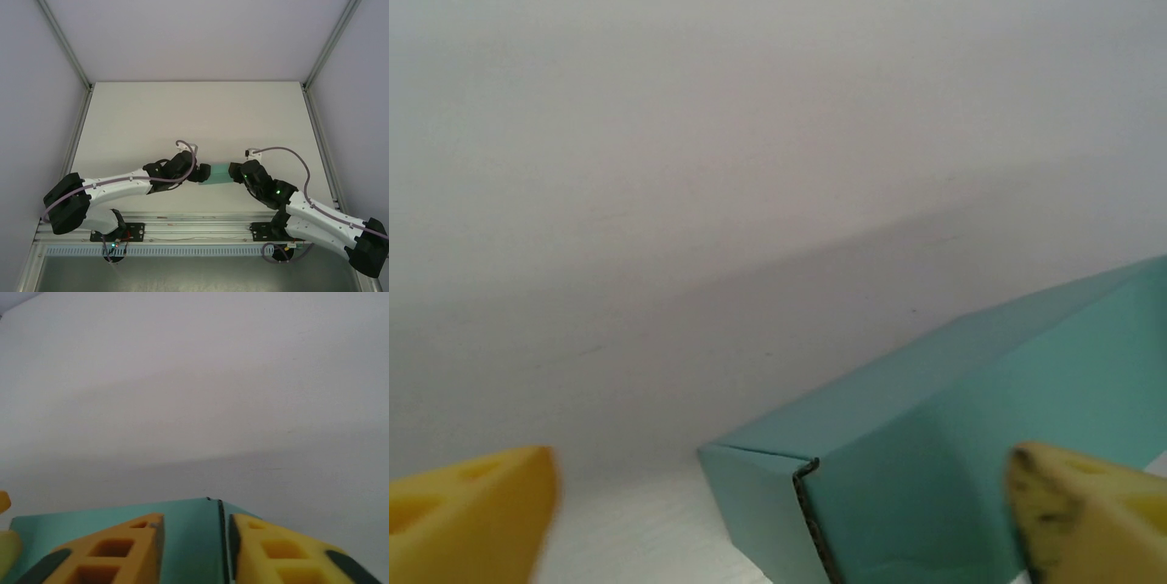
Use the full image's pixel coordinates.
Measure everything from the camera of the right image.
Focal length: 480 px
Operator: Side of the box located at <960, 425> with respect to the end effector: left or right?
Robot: right
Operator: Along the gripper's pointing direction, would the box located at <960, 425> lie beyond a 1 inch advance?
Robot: no
